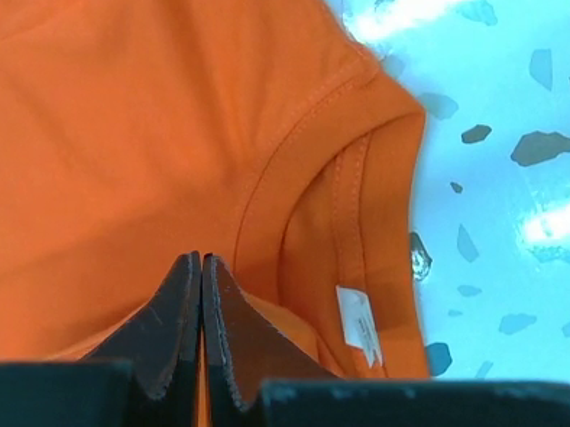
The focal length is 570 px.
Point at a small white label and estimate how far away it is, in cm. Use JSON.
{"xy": [360, 333], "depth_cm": 23.3}
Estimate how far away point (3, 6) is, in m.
0.276
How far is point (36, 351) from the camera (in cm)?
32.0
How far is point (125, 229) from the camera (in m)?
0.279
